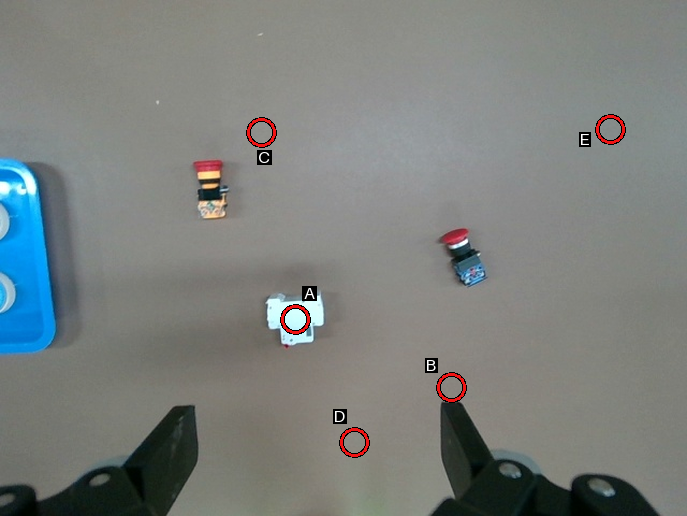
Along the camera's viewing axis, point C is 57.4 centimeters out.
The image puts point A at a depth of 58.0 centimeters.
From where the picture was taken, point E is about 59.3 centimeters away.
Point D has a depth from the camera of 65.1 centimeters.
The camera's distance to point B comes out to 64.4 centimeters.
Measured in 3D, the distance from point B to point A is 26.8 centimeters.
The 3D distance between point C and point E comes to 49.9 centimeters.
